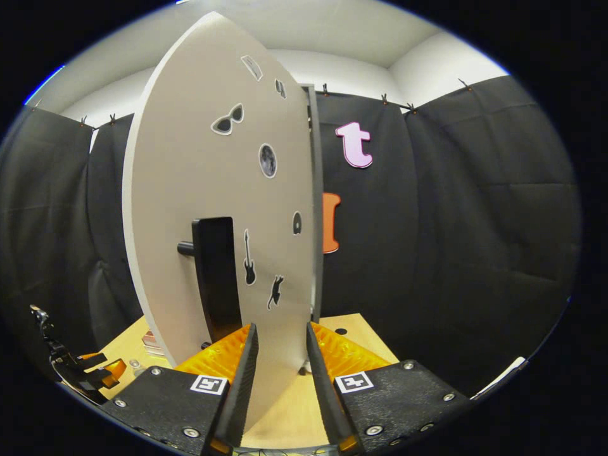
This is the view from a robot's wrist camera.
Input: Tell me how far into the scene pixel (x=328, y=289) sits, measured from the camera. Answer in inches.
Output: roughly 11.4in
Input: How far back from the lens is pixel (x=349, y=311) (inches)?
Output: roughly 11.5in
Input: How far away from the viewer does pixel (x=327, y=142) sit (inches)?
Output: roughly 10.5in
